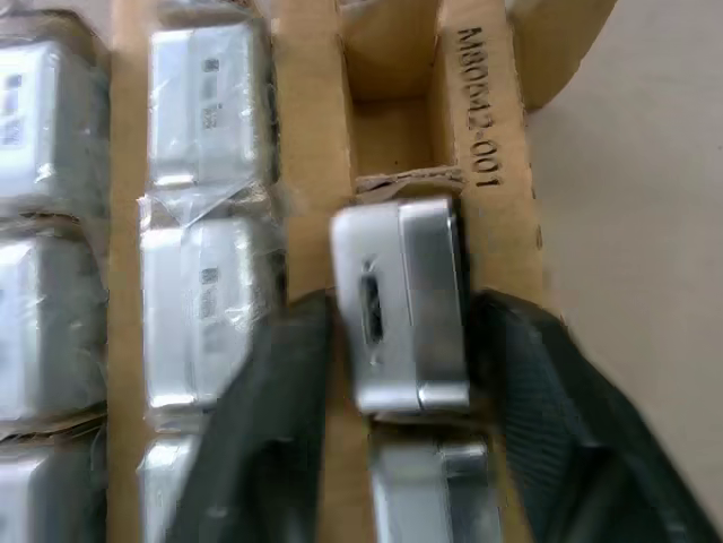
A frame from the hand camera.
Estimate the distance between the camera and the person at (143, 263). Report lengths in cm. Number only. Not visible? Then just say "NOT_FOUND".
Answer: NOT_FOUND
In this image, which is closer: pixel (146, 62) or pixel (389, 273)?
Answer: pixel (389, 273)
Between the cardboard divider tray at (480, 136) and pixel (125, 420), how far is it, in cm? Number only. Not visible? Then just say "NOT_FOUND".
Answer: 10.7
